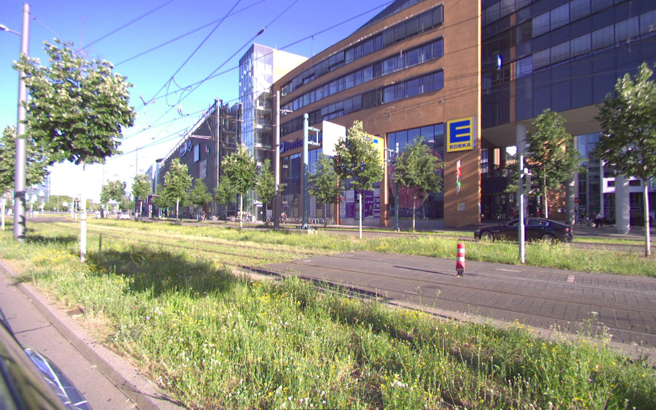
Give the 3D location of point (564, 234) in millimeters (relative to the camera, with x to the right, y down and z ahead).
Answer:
(11638, 1447, 16412)

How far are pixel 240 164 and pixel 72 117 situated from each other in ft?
56.8

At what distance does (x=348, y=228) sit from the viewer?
38.2 metres

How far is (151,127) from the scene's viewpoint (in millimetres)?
17260

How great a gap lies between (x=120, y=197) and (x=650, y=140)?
5464 centimetres

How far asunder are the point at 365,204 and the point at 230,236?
74.7 feet

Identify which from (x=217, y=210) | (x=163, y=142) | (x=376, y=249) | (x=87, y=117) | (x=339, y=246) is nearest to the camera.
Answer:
(x=87, y=117)

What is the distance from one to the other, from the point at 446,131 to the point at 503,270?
26287 mm

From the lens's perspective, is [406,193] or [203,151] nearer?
[406,193]

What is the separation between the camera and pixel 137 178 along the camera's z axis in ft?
134

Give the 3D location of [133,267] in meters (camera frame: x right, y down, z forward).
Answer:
(-5.19, 1.69, 9.35)

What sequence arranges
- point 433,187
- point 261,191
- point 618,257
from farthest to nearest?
point 261,191 > point 433,187 > point 618,257

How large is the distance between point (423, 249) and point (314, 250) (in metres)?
4.60

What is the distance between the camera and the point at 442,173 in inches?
1341

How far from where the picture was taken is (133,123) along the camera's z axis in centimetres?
946

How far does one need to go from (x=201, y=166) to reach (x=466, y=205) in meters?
63.5

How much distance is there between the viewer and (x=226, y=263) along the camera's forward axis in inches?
440

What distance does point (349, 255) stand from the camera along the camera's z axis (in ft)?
44.0

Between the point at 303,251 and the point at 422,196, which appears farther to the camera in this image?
the point at 422,196

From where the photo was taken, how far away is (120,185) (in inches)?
1932

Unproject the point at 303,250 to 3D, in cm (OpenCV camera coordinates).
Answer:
(-83, 197, 1487)

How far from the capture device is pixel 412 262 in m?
11.1

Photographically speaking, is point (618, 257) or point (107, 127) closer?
point (107, 127)
